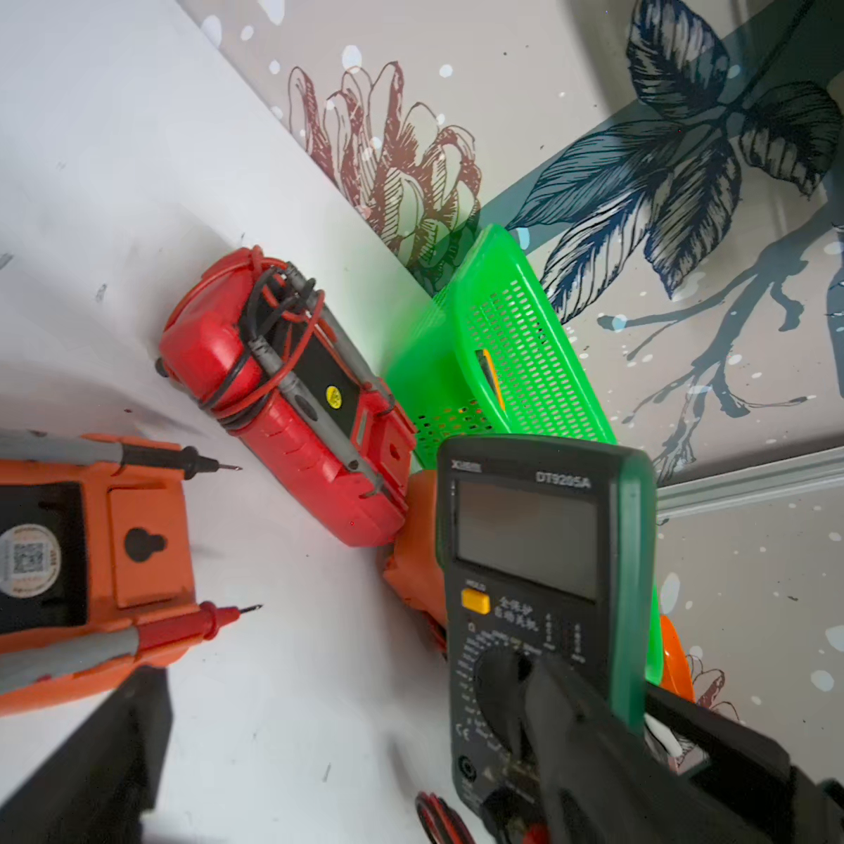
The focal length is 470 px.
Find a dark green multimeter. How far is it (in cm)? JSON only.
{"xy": [545, 517], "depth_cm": 18.0}
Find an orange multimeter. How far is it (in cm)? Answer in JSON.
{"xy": [90, 525], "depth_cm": 16.0}
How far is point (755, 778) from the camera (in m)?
0.165
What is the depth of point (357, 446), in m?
0.269
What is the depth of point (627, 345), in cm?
65.8
